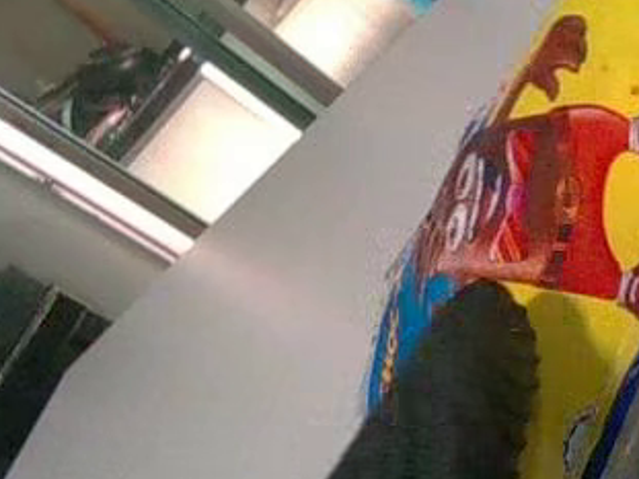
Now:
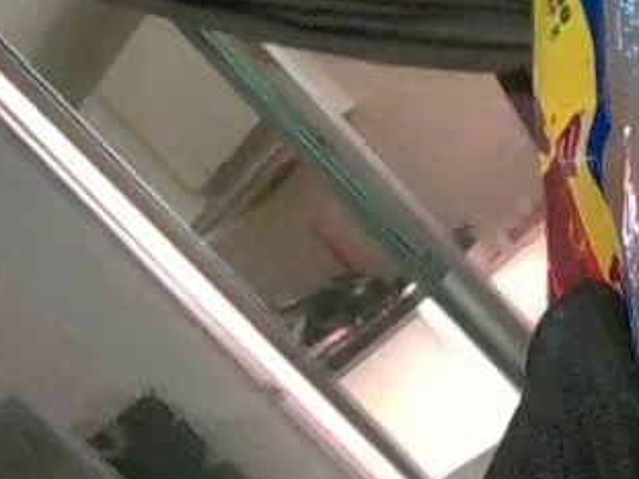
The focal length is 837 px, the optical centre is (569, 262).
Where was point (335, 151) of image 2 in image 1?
out of view
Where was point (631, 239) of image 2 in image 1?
moved
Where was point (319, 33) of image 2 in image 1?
out of view
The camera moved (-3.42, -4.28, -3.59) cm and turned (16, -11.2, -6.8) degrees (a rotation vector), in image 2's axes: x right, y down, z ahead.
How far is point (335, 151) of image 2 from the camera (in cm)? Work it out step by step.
Match in image 1: out of view, so can't triangulate
Depth ≈ 135.0 cm
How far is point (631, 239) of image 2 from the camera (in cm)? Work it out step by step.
Match in image 1: it moved, so can't triangulate
Depth ≈ 9.3 cm
